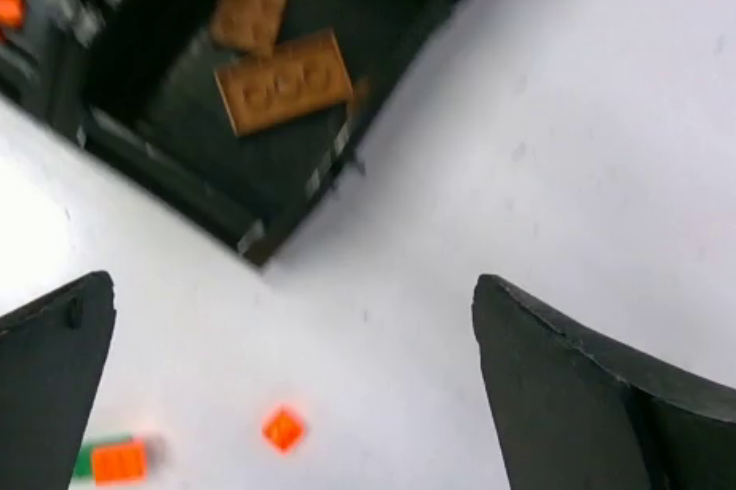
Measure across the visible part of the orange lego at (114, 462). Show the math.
Actual size ≈ 2.6 cm
Opposite edges: (91, 466), (145, 459)
Size in the image = √((145 - 91)² + (466 - 459)²) = 54 px
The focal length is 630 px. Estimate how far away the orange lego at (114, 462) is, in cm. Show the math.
Depth = focal length · actual size / size in the image = 630 · 2.6 / 54 = 30.3 cm
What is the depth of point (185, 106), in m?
0.322
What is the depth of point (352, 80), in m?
0.331
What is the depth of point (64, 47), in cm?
24.9
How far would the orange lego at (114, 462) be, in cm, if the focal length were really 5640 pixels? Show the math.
Depth = focal length · actual size / size in the image = 5640 · 2.6 / 54 = 271.6 cm
